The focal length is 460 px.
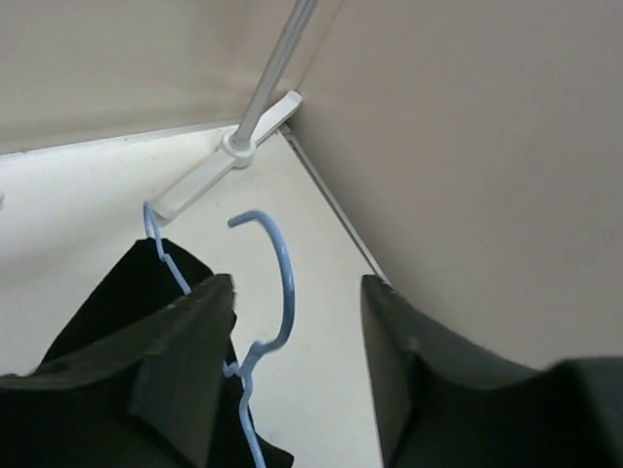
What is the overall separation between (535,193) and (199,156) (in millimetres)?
489

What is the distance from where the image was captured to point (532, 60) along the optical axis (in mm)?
524

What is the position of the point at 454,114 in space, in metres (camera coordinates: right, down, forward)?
(0.195, -0.164, 0.620)

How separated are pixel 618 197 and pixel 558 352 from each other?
0.226m

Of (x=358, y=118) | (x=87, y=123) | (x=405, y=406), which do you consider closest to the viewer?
(x=405, y=406)

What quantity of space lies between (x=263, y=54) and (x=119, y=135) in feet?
0.827

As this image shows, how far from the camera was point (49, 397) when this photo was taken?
4.7 centimetres

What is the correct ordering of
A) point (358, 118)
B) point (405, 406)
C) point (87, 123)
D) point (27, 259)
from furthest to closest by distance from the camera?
point (358, 118)
point (87, 123)
point (27, 259)
point (405, 406)

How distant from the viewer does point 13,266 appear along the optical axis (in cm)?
52.5

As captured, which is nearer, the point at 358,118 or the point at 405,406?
the point at 405,406

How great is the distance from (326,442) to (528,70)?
51.5 centimetres

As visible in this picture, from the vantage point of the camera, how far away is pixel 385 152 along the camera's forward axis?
73.1 centimetres

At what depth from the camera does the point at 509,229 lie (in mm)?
607

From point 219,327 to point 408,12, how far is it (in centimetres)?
62.5

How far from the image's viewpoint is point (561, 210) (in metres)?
0.546

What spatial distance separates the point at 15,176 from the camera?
1.910 ft

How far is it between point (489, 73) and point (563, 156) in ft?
0.454

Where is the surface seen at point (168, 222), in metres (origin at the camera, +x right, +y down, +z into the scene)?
(-0.198, -0.015, 0.638)

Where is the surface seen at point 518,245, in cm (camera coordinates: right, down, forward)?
(27.6, 1.5, 60.2)

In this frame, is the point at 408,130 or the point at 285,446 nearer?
the point at 285,446

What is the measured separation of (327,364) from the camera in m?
0.629

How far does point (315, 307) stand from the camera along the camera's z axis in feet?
2.189

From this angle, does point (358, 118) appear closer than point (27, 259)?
No
